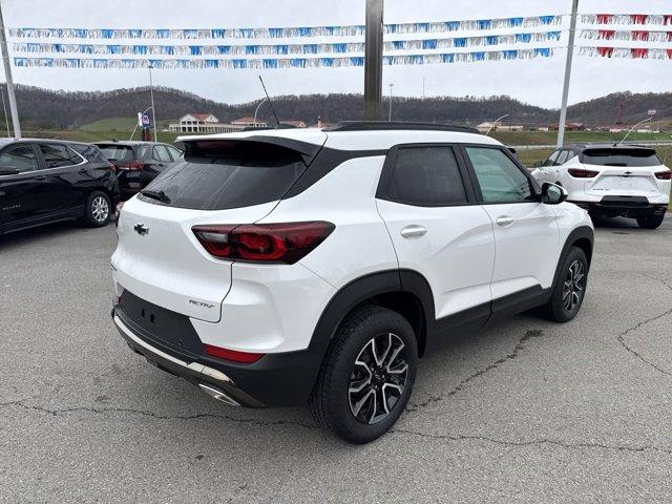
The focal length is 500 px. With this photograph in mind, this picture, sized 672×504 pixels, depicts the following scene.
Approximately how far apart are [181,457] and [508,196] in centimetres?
275

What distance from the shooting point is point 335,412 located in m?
2.58

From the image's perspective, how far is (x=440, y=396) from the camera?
10.8ft

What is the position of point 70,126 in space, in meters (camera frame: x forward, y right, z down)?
(60.12, -31.72, -15.01)

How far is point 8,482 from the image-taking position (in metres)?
2.45

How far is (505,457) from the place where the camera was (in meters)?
2.67

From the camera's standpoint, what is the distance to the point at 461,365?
374 centimetres

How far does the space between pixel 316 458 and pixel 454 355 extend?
1.65m

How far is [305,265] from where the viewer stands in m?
2.31

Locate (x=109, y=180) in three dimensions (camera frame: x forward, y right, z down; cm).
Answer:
(941, -424, -135)

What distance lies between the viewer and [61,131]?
61.8 m

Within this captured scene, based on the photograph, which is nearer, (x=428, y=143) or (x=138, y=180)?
(x=428, y=143)

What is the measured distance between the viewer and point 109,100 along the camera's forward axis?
55.1 meters

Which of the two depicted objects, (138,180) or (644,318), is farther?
(138,180)

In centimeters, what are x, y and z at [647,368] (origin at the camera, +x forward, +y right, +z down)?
(370, 229, 85)

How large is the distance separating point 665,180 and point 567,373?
23.0 feet

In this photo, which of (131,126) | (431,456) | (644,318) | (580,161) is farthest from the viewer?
(131,126)

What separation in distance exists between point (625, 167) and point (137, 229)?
883 cm

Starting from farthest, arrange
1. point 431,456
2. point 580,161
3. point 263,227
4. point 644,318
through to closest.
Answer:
1. point 580,161
2. point 644,318
3. point 431,456
4. point 263,227

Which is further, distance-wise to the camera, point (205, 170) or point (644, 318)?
point (644, 318)

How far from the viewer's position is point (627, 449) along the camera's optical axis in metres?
2.72

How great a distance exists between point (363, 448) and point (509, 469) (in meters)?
0.76

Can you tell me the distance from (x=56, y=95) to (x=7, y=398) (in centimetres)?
5401
